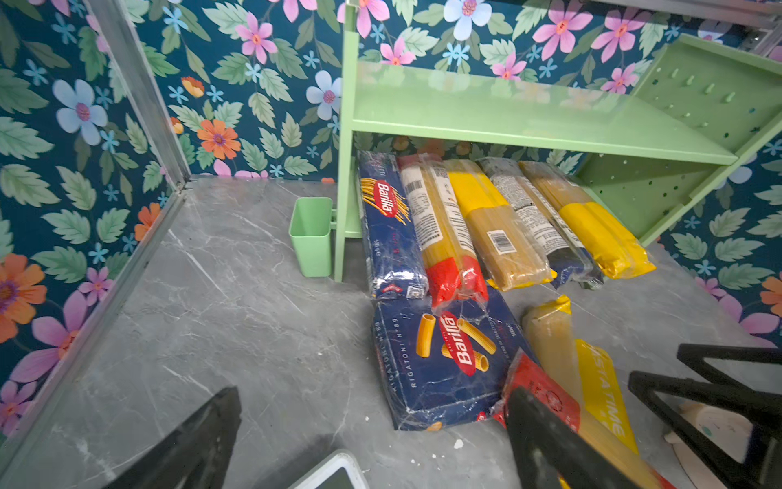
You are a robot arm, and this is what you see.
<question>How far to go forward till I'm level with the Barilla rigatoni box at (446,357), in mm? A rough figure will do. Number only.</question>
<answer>194</answer>
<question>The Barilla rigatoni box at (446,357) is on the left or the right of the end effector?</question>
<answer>right</answer>
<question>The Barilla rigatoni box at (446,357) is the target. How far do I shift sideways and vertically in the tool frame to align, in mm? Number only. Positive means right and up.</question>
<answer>(96, -191)</answer>
